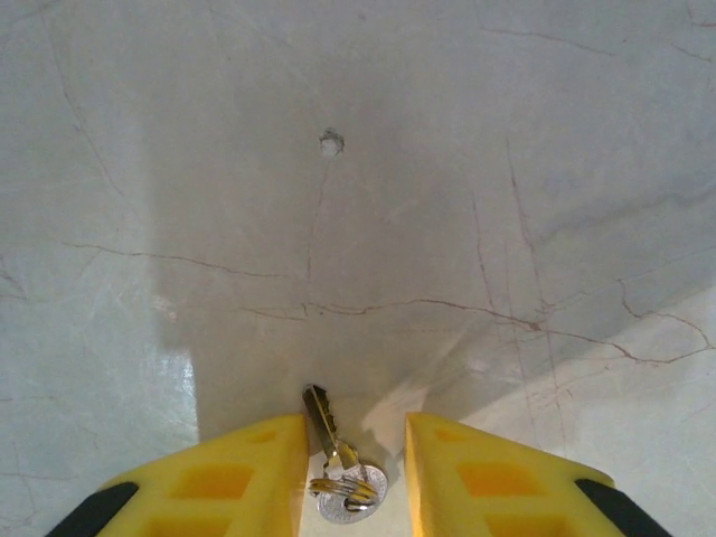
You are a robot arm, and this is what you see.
Operator: Give the up/down error between the gripper's forward axis and the round silver tag at (x=336, y=509), measured in the wrist camera view. [mm] A rough figure will do.
Robot: down 20 mm
Operator: How far is the key at (x=321, y=420) from the fingertips, broken down into sideways, up-down and forward-back? [mm] A rough figure will do.
Robot: left 7 mm / up 4 mm / forward 0 mm
Operator: How much distance separates the camera from the round silver tag at (x=336, y=509)? [mm] A rough figure will do.
Robot: 99 mm
